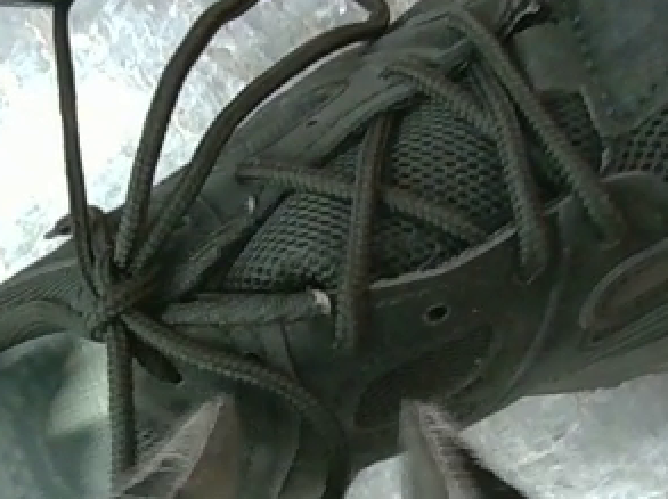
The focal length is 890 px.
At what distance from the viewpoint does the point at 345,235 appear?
0.471 feet

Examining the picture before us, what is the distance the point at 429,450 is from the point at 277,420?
0.040 metres

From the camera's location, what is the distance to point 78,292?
0.171 meters

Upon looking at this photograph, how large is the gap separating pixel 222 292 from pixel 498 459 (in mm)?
112

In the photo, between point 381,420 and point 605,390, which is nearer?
point 381,420

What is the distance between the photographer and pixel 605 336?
0.161 meters

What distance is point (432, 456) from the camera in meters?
0.118

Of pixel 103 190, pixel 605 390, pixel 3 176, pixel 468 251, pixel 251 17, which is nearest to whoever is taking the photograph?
pixel 468 251

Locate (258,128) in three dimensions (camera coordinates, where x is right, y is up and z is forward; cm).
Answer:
(-1.4, 2.3, 17.1)

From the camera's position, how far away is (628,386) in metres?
0.215

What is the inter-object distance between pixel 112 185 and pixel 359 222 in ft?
0.607

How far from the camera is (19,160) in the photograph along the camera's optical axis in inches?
13.03

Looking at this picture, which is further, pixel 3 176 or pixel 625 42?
pixel 3 176

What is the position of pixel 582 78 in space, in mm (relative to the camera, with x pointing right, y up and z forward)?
(41, 28, 148)

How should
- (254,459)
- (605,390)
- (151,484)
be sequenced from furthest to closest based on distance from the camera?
(605,390), (254,459), (151,484)

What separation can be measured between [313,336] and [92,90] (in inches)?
7.90

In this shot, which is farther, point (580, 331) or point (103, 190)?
point (103, 190)

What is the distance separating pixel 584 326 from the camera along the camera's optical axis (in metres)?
0.156

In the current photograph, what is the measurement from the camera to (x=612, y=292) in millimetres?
151

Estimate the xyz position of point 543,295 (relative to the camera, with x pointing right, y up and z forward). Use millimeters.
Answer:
(35, -8, 147)

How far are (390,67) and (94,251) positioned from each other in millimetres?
65

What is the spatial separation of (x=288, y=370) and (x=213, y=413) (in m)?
0.014

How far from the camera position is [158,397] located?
0.506ft
